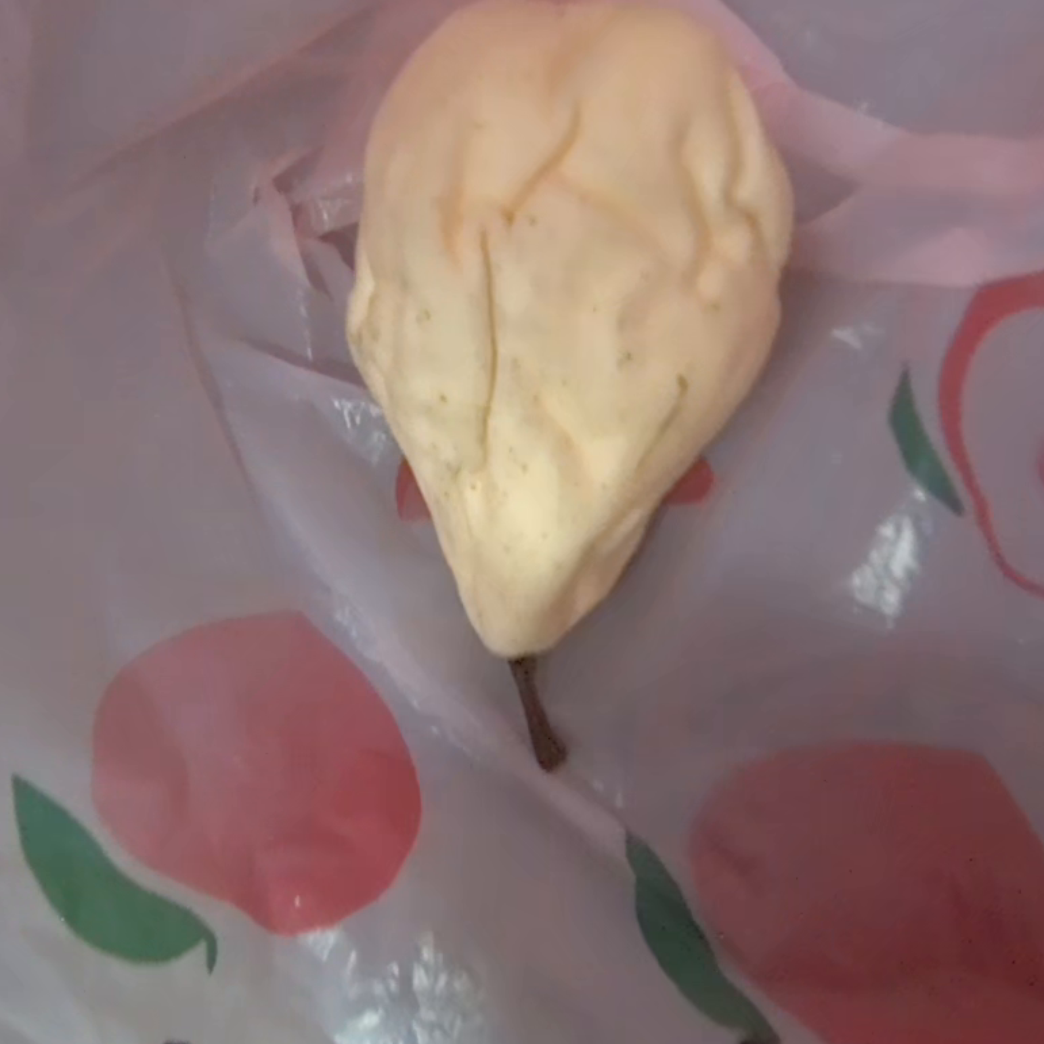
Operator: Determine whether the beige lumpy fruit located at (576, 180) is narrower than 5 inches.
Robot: Yes
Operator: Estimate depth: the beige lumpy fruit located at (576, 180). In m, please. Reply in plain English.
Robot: The distance between the lens and the beige lumpy fruit located at (576, 180) is 0.119 meters.
